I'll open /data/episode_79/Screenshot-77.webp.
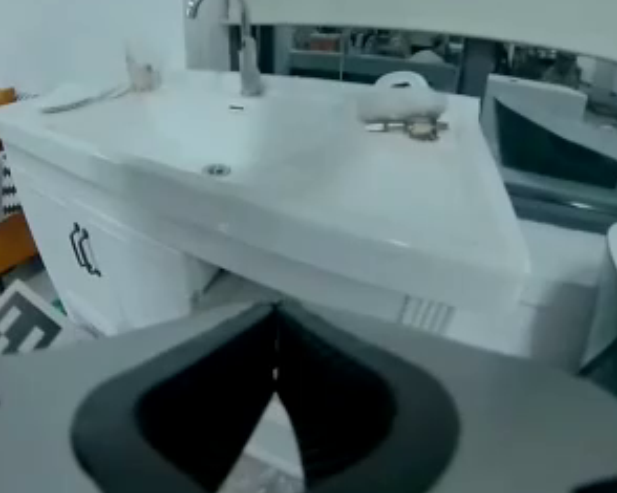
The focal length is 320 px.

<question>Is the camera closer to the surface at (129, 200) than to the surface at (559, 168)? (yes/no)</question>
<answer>Yes.</answer>
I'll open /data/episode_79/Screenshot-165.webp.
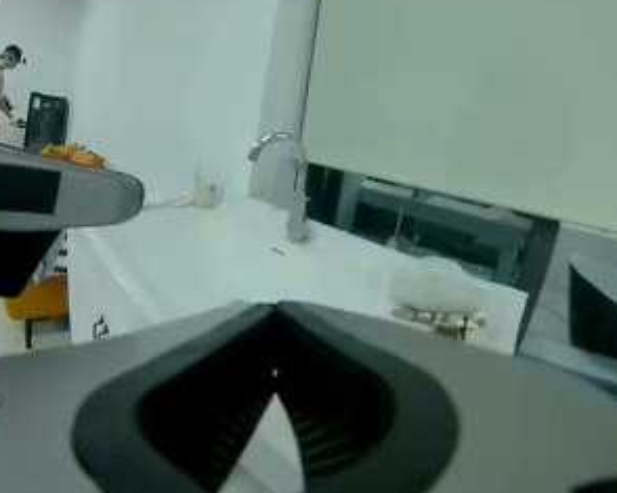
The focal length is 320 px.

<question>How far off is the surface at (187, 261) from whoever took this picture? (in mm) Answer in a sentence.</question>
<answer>I'd say 731 mm.</answer>
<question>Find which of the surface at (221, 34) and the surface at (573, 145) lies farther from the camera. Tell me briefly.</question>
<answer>The surface at (221, 34), by depth.</answer>
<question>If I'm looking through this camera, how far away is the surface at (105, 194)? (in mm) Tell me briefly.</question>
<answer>Approximately 122 mm.</answer>
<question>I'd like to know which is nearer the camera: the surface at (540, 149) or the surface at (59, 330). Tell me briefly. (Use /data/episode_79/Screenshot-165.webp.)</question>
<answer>Closer: the surface at (540, 149)</answer>
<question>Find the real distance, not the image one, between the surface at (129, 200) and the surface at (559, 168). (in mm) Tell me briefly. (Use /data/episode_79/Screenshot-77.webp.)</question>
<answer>Looks like 1669 mm.</answer>
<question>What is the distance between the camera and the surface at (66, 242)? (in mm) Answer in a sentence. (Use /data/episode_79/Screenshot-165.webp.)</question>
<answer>The depth is 1096 mm.</answer>
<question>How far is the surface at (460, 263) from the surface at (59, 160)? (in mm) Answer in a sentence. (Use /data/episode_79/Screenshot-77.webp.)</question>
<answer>The distance is about 546 mm.</answer>
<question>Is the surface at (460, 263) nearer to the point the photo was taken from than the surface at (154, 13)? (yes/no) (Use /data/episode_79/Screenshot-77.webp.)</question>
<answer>Yes.</answer>
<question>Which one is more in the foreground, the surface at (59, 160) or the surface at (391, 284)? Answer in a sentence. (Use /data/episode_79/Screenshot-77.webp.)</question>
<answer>The surface at (391, 284) is closer to the camera.</answer>
